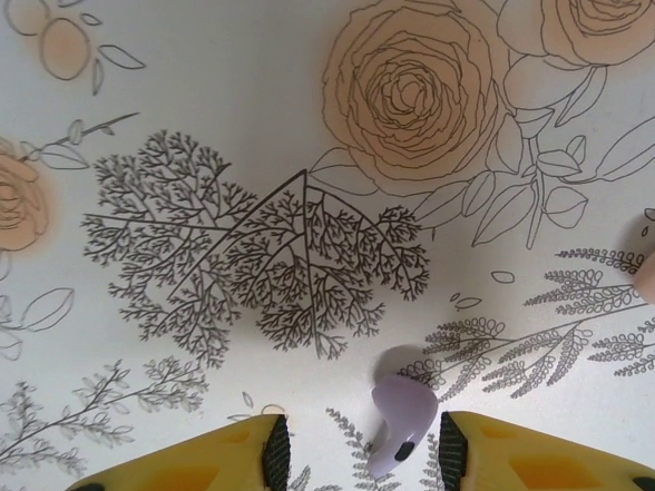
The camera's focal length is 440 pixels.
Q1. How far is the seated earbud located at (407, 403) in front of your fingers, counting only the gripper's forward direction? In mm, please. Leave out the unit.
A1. 15

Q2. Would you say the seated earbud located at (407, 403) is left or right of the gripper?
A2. right

